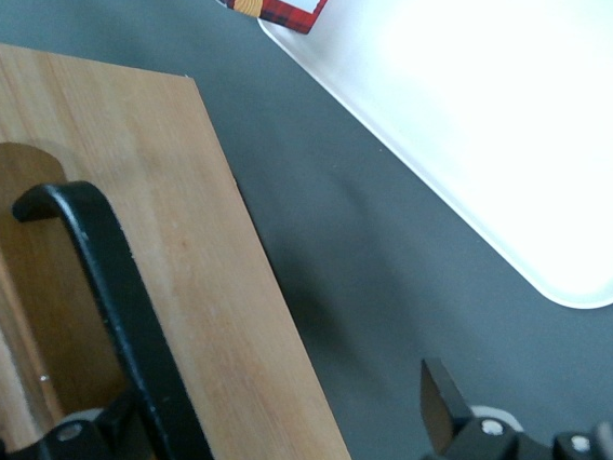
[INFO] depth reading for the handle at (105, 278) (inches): 4
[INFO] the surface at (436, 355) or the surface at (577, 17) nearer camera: surface at (577, 17)
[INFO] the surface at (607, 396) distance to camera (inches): 12
